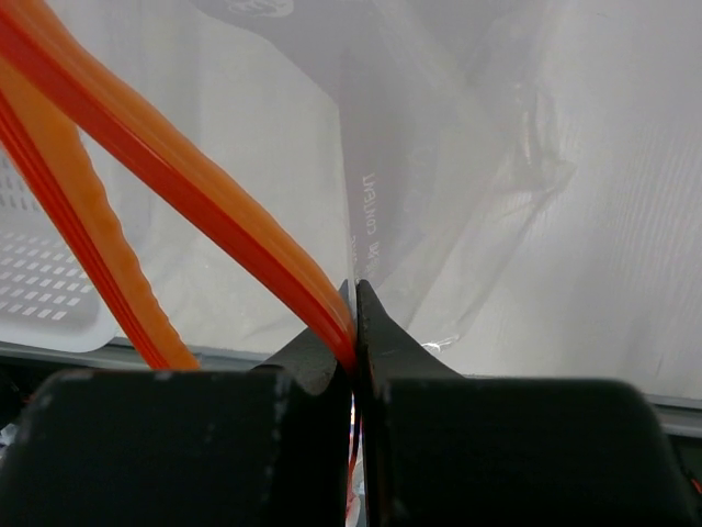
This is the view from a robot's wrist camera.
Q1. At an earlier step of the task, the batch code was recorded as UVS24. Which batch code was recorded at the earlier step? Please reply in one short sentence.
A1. The recorded batch code was UVS24.

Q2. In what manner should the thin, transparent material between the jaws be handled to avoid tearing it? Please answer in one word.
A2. Gently

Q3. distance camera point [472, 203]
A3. Approximately 31.3 centimetres

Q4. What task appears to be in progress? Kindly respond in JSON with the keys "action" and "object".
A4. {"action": "gripping", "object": "clear plastic bag with orange and red strips"}

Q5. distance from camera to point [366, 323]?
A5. Approximately 10.6 centimetres

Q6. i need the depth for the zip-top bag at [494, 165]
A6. Approximately 30.1 centimetres

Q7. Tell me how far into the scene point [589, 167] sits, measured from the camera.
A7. Approximately 29.4 centimetres

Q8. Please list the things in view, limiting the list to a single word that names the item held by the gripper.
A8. Bag

